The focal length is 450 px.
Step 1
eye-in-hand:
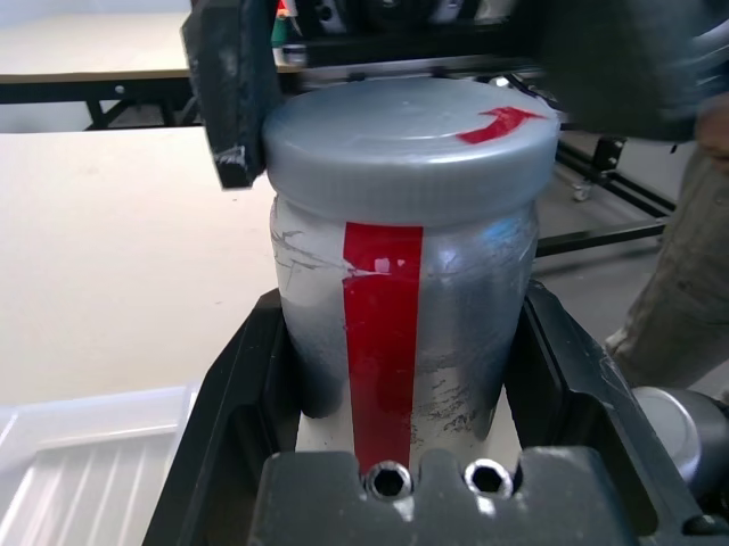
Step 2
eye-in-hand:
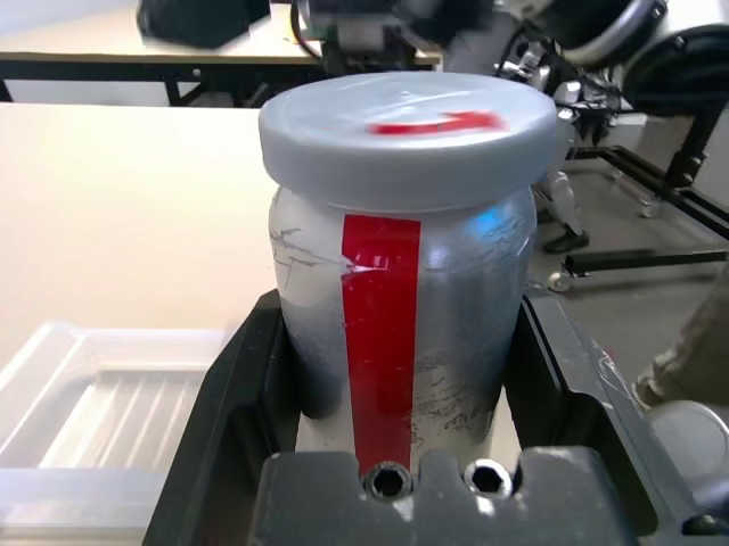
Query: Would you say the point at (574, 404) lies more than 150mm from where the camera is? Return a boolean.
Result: False
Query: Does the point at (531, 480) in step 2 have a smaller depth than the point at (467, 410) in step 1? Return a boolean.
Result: True
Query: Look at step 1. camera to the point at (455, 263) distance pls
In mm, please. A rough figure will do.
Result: 77mm.
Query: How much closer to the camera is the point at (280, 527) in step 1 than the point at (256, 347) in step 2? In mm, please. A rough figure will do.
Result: 37mm.
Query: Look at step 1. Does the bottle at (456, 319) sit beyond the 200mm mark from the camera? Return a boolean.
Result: False
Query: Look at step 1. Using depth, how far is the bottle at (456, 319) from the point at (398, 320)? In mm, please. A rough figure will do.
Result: 11mm.
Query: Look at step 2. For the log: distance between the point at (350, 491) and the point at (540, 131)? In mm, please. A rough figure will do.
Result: 64mm.
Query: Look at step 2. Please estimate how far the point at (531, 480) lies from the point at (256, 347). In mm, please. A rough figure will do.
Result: 59mm.
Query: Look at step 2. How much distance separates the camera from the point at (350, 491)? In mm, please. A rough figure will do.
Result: 65mm.
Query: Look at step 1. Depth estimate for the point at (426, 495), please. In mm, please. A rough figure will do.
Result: 63mm.
